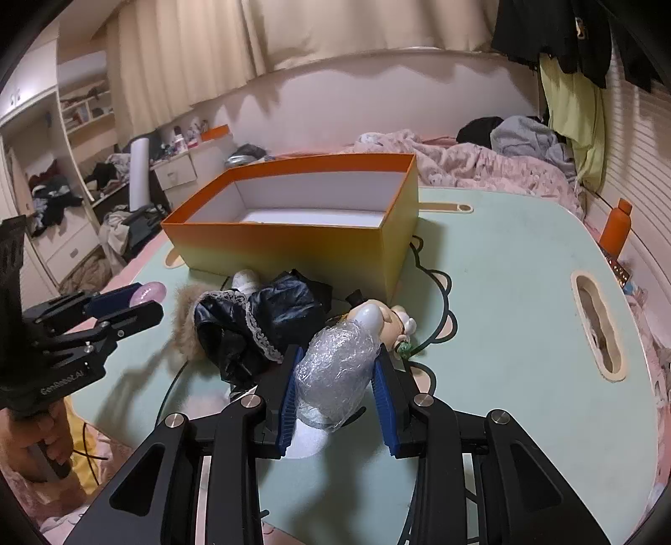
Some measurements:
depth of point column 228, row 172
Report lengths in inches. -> 11.7 inches.
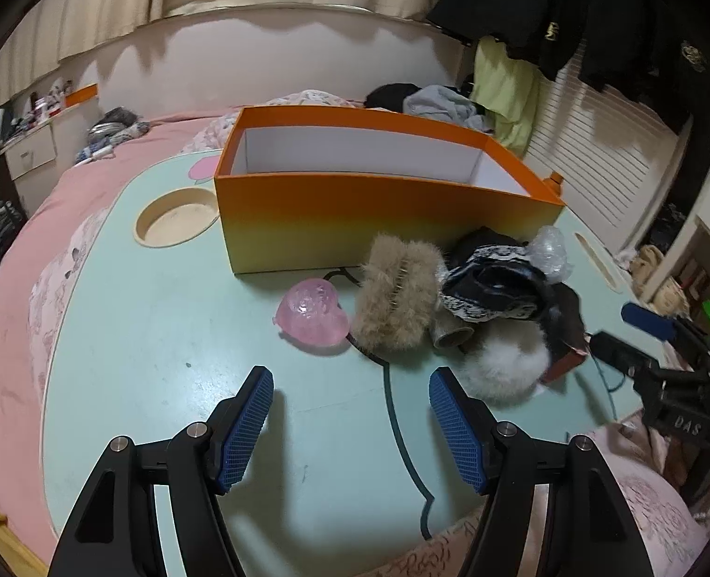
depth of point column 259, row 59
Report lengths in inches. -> 37.1 inches.
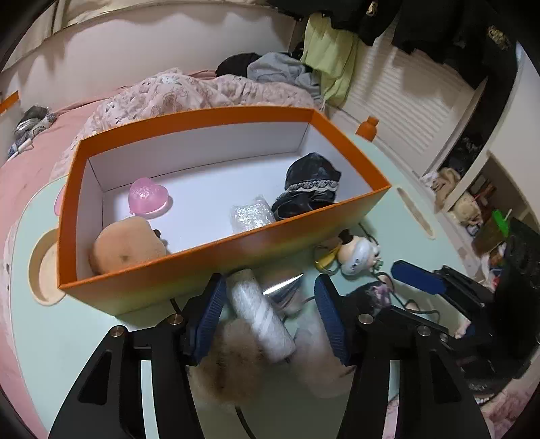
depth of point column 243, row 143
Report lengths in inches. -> 7.8 inches.
